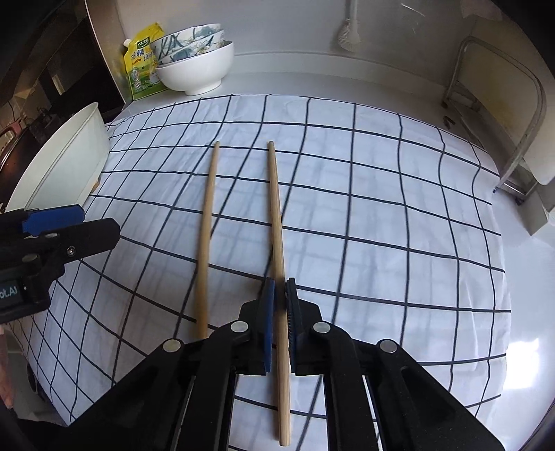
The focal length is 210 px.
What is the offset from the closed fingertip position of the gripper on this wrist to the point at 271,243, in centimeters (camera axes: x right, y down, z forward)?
(-0.6, -3.2, 1.5)

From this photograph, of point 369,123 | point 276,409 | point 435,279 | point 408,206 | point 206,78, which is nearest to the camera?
point 276,409

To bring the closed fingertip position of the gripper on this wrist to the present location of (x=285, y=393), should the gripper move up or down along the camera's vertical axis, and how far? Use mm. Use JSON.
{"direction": "down", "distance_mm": 53}

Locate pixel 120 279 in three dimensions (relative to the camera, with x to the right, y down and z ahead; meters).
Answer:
(-0.128, 0.035, 0.136)

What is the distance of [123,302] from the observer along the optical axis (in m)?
0.128

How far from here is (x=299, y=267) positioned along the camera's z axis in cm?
13.5

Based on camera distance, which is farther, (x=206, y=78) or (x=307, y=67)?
(x=307, y=67)

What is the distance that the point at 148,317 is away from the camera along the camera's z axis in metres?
0.123

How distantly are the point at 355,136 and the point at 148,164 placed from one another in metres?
0.220

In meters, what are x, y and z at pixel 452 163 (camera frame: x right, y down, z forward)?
(0.173, -0.072, 0.151)

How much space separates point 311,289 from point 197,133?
0.676 ft

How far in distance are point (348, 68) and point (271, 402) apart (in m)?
0.440

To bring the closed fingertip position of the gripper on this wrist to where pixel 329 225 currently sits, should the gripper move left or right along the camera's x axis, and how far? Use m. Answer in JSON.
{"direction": "right", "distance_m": 0.035}

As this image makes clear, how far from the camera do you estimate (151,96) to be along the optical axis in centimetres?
33.2

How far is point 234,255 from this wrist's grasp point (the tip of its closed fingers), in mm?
41

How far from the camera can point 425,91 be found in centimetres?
24.7

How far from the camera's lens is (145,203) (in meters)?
0.169

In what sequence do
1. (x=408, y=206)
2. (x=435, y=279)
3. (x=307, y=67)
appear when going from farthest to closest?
(x=307, y=67) → (x=408, y=206) → (x=435, y=279)

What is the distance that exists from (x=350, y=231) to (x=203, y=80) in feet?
0.995

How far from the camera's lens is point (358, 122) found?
17.4 centimetres

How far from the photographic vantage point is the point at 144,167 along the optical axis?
196 mm

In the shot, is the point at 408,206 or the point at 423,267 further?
the point at 408,206

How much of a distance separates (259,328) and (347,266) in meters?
0.077

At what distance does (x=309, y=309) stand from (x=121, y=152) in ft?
1.015

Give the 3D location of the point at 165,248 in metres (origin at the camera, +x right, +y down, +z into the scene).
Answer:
(-0.087, 0.009, 0.148)

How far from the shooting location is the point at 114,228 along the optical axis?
0.319 ft
